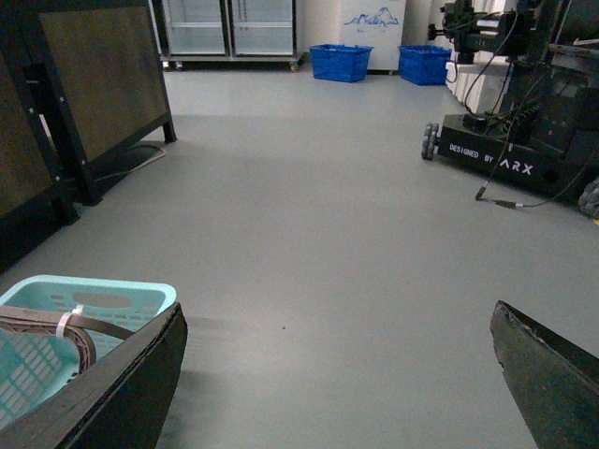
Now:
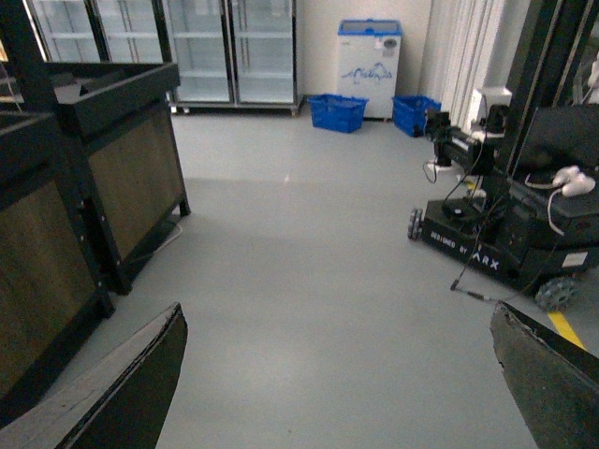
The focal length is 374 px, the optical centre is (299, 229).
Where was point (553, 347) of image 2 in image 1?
on the gripper
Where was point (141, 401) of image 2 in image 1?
on the gripper
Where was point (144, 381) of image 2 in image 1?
on the gripper
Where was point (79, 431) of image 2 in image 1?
on the gripper
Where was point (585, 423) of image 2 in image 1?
on the gripper
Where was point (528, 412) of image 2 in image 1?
on the gripper
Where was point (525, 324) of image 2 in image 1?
on the gripper
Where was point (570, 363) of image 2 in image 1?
on the gripper
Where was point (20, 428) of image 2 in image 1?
on the gripper
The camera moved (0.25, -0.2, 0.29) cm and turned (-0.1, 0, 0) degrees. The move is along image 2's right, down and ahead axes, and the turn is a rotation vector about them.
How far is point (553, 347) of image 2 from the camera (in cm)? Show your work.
Match in image 1: it moves with the camera, so can't triangulate
Depth by eye ≈ 7.9 cm
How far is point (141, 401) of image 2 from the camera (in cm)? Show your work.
Match in image 1: it moves with the camera, so can't triangulate
Depth by eye ≈ 7.8 cm
